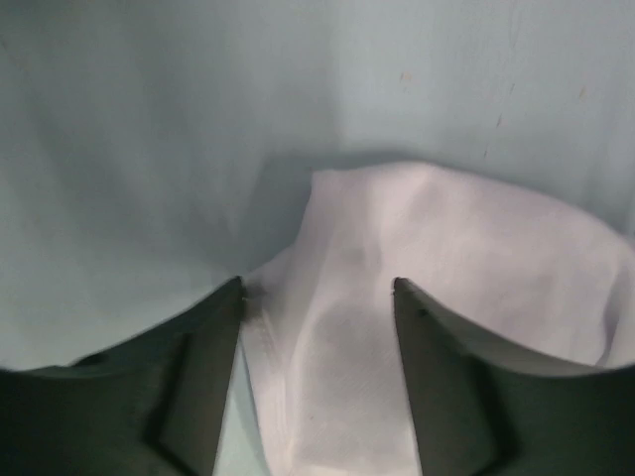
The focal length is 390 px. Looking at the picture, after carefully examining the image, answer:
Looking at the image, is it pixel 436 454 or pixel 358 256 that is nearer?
pixel 436 454

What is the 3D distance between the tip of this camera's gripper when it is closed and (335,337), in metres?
0.039

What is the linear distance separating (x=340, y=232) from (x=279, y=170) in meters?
0.037

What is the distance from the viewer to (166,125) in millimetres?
128

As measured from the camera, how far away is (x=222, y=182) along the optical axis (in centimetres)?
14.2

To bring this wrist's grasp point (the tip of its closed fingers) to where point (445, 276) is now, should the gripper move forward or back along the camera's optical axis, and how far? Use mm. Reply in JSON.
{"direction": "forward", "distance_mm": 37}

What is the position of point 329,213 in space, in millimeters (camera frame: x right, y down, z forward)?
(4, -11, 159)

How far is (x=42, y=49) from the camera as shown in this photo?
10.9 cm

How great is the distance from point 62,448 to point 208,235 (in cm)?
10.1

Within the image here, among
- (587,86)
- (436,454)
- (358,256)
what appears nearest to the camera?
(436,454)

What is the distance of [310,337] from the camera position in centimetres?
17.4

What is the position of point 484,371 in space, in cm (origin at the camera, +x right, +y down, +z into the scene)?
(2.9, 2.3, 6.7)

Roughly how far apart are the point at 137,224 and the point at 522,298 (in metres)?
0.178

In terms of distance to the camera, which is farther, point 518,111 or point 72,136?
point 518,111

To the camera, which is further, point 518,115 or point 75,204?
point 518,115

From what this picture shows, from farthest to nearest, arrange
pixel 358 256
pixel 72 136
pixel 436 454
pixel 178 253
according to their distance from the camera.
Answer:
1. pixel 358 256
2. pixel 178 253
3. pixel 72 136
4. pixel 436 454

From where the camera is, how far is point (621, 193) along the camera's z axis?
0.778ft

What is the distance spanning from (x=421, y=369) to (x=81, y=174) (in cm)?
12.1

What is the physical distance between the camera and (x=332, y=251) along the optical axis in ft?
0.548

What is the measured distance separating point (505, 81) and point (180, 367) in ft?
0.580

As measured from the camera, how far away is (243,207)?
5.85 inches

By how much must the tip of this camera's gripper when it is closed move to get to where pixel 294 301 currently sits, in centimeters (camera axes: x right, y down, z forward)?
(-1.0, 0.9, 2.1)

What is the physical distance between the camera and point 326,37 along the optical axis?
13.8cm

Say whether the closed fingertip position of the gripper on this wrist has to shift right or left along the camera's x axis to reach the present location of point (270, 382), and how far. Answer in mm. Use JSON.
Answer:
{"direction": "left", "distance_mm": 21}

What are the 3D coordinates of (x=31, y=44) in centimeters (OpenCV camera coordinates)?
(-8.1, -5.5, 10.8)

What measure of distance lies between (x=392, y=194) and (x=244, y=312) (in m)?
0.080

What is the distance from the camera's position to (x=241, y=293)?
0.147 meters
